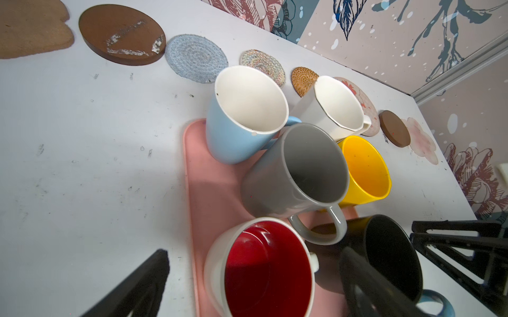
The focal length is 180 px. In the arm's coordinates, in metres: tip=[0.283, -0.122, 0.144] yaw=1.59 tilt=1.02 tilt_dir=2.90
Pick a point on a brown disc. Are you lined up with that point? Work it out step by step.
Brown disc: pixel (122, 34)
Spot straight below the gripper: (222, 258)
Error right in the picture ≈ -0.158 m
Error up in the picture ≈ 0.277 m
Picture right, in the arm's axes = (cos(yaw), sin(yaw)) = (cos(1.59), sin(1.59)) = (-0.019, 1.000)
Picture up, in the arm's axes = (-sin(yaw), cos(yaw)) = (-1.000, -0.019)
Move = error right × picture right + error up × picture up = -0.158 × (-0.019, 1.000) + 0.277 × (-1.000, -0.019) = (-0.274, -0.163) m
Target = tip + move = (0.283, -0.122) + (-0.274, -0.163) = (0.009, -0.285) m
Distance to move = √((-0.274)² + (-0.163)²) = 0.319 m
Lined up (within 0.02 m)? 0.319 ≥ 0.02, so no
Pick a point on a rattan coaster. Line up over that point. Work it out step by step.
Rattan coaster: pixel (254, 58)
Spot straight below the gripper: (222, 258)
Error right in the picture ≈ 0.062 m
Error up in the picture ≈ 0.350 m
Picture right, in the arm's axes = (cos(yaw), sin(yaw)) = (cos(1.59), sin(1.59)) = (-0.019, 1.000)
Picture up, in the arm's axes = (-sin(yaw), cos(yaw)) = (-1.000, -0.019)
Move = error right × picture right + error up × picture up = 0.062 × (-0.019, 1.000) + 0.350 × (-1.000, -0.019) = (-0.351, 0.055) m
Target = tip + move = (0.283, -0.122) + (-0.351, 0.055) = (-0.068, -0.067) m
Distance to move = √((-0.351)² + 0.055²) = 0.355 m
Lined up to begin with (within 0.02 m)? 0.355 ≥ 0.02, so no
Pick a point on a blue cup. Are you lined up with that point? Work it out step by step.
Blue cup: pixel (246, 102)
Spot straight below the gripper: (222, 258)
Error right in the picture ≈ 0.022 m
Error up in the picture ≈ 0.171 m
Picture right, in the arm's axes = (cos(yaw), sin(yaw)) = (cos(1.59), sin(1.59)) = (-0.019, 1.000)
Picture up, in the arm's axes = (-sin(yaw), cos(yaw)) = (-1.000, -0.019)
Move = error right × picture right + error up × picture up = 0.022 × (-0.019, 1.000) + 0.171 × (-1.000, -0.019) = (-0.171, 0.019) m
Target = tip + move = (0.283, -0.122) + (-0.171, 0.019) = (0.112, -0.103) m
Distance to move = √((-0.171)² + 0.019²) = 0.172 m
Lined up (within 0.02 m)? 0.172 ≥ 0.02, so no
